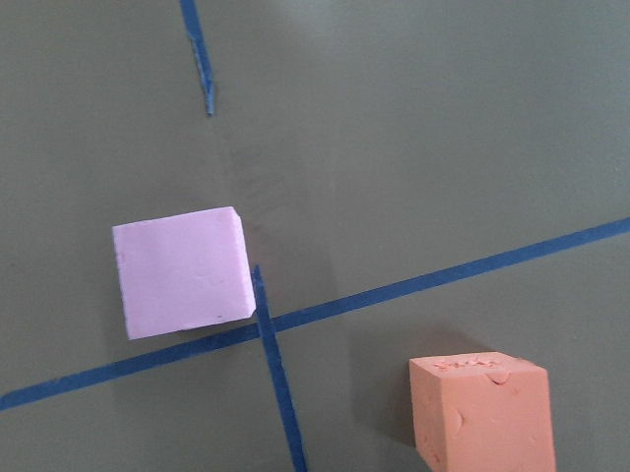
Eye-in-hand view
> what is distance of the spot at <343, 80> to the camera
0.314 m
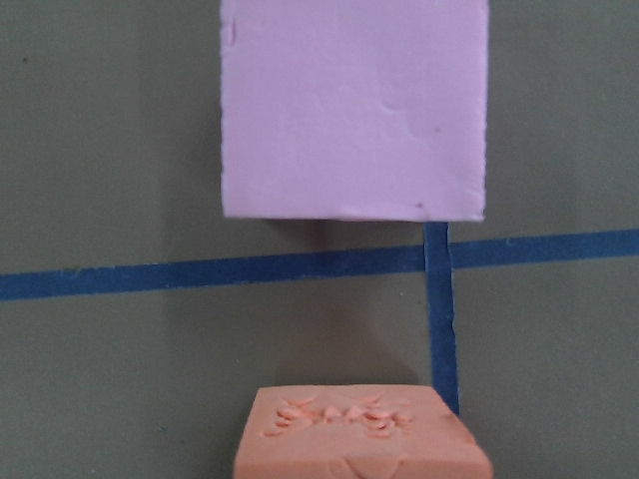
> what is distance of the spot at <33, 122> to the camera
0.166 m
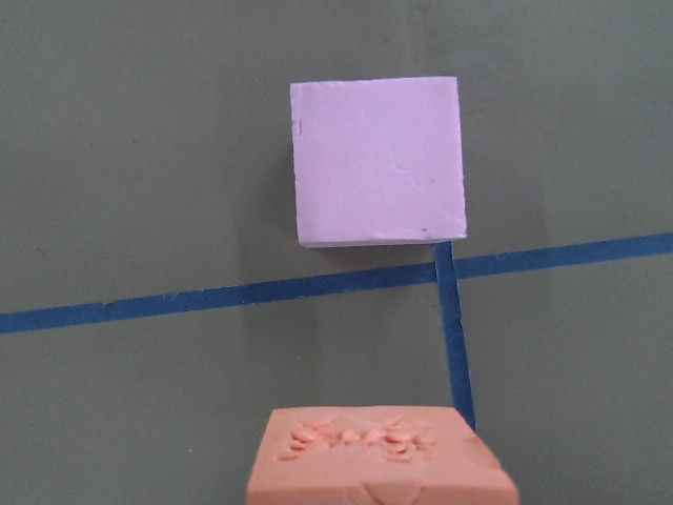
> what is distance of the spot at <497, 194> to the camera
0.238 m
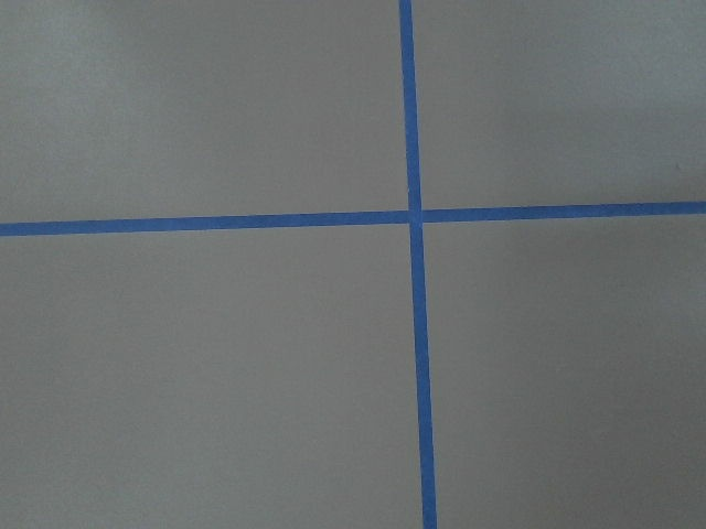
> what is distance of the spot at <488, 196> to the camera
0.387 m
